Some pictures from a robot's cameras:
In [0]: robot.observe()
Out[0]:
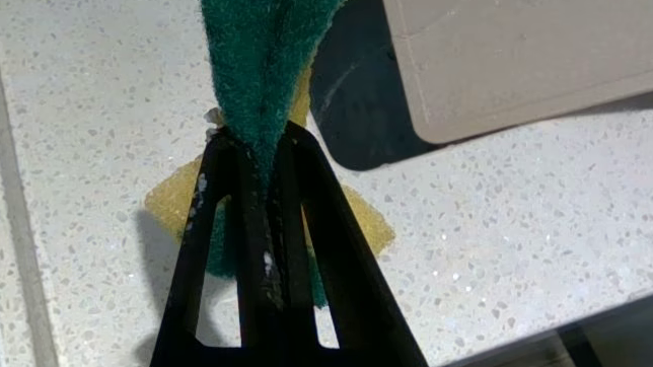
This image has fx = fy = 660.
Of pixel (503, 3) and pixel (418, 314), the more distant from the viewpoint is pixel (503, 3).
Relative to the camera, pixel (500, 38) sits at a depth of 36.4 centimeters.
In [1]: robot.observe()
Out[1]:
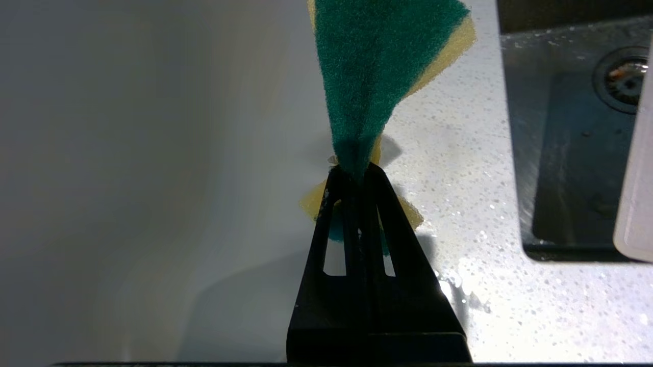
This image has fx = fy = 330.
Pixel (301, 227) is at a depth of 36.8 centimeters.
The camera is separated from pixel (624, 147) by 32.2 centimeters.
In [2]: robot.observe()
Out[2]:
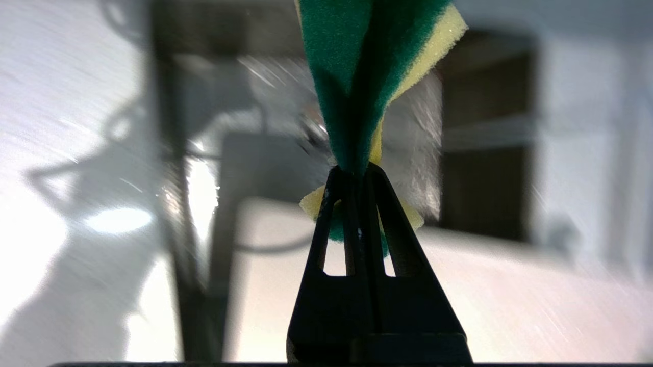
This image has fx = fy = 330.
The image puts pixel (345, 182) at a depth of 11.8 centimeters.
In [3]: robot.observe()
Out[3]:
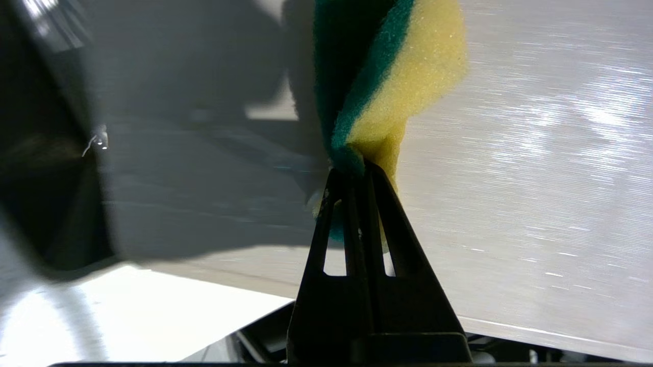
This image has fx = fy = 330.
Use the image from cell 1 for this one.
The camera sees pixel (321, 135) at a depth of 37.3 centimeters.
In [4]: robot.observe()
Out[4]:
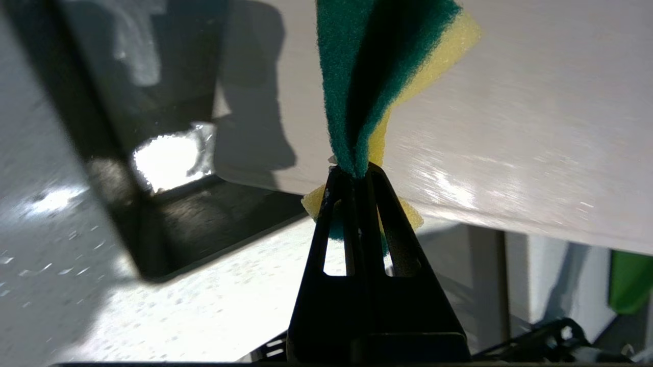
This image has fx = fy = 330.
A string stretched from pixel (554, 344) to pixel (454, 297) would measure 20.2 centimeters.
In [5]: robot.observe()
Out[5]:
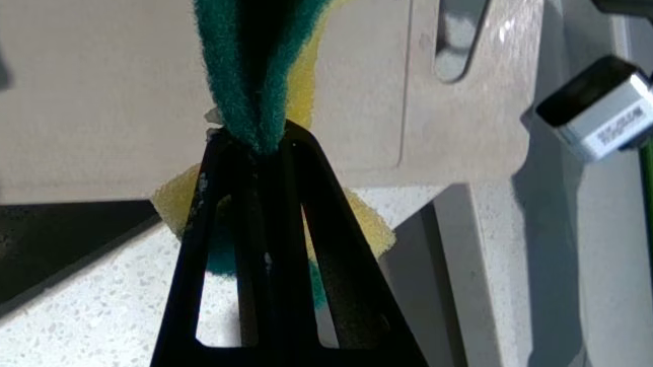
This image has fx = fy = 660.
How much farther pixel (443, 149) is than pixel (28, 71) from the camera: 6.8 centimeters.
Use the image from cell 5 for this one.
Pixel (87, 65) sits 26.2 centimeters from the camera.
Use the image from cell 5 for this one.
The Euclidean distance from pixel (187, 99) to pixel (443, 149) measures 12.2 centimeters.
